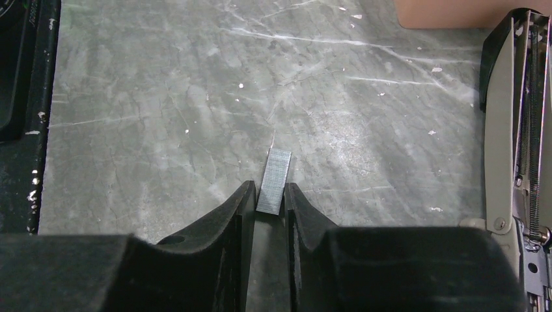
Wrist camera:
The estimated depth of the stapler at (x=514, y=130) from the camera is 144 mm.
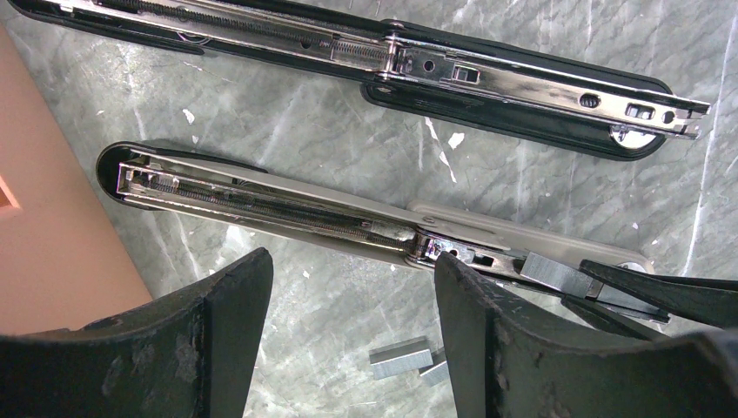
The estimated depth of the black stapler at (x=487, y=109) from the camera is 171 mm.
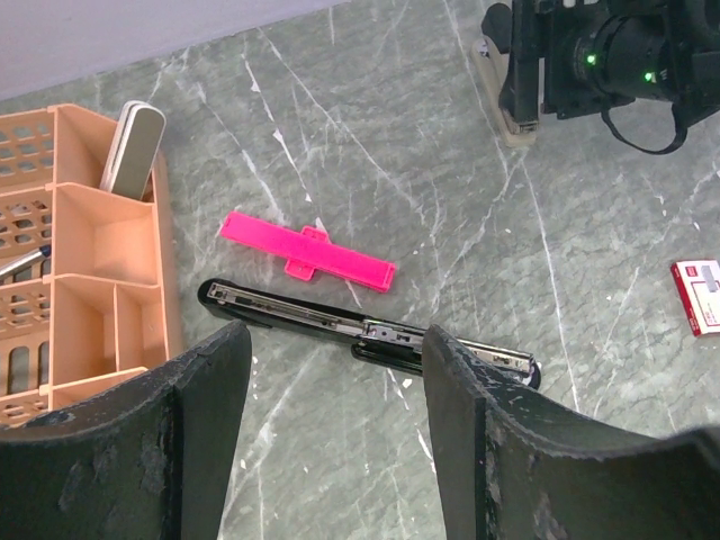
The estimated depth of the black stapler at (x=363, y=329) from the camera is 394 mm.
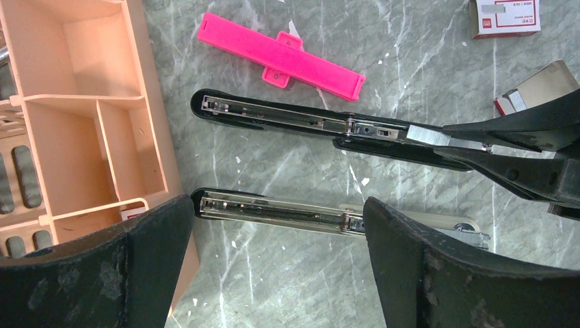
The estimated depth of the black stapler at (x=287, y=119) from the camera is 268 mm.
